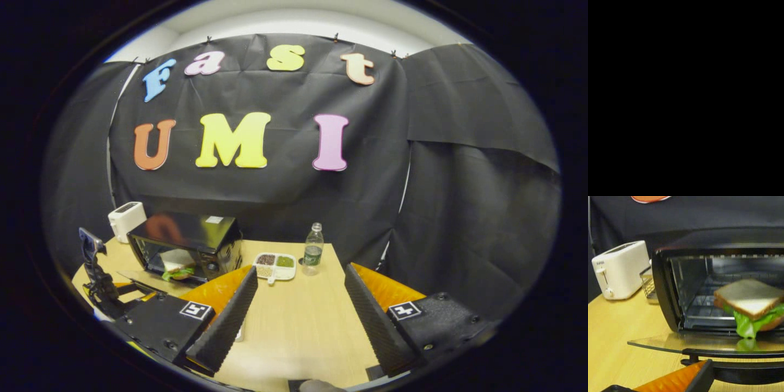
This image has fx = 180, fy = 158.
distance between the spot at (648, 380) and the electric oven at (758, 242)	294mm
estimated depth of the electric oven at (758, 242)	212mm
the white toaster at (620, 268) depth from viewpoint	475mm
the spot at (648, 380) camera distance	253mm
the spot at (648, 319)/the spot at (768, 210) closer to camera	the spot at (648, 319)
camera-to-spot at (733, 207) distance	519mm
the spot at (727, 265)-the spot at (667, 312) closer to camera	the spot at (667, 312)
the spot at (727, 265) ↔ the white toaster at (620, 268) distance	305mm
